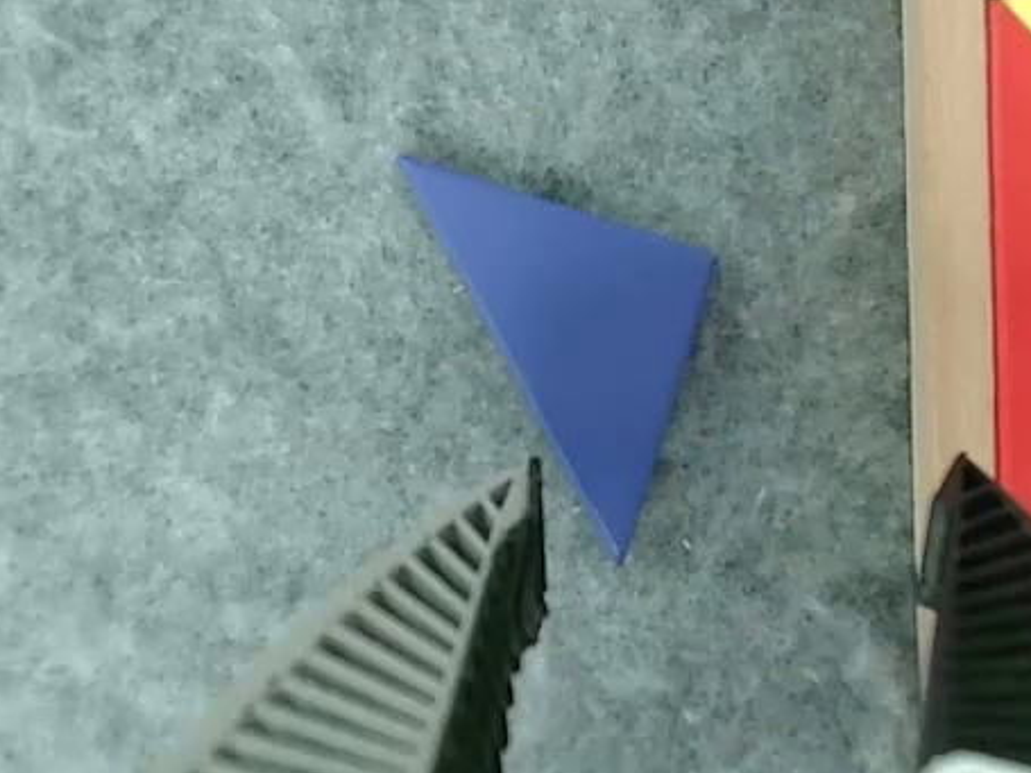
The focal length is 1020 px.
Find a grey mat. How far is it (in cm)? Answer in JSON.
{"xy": [200, 85], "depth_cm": 15.0}
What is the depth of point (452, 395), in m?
0.155
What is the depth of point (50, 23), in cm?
14.7
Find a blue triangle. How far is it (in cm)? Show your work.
Location: (574, 323)
Opposite edges: (510, 360), (709, 251)
Apparent span = sqrt((709 - 510)^2 + (360 - 251)^2) = 227 px
Physical span: about 3.3 cm
Distance from the camera = focal length * physical span / apparent span = 1020 * 3.3 / 227 = 14.8 cm
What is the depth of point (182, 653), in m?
0.151
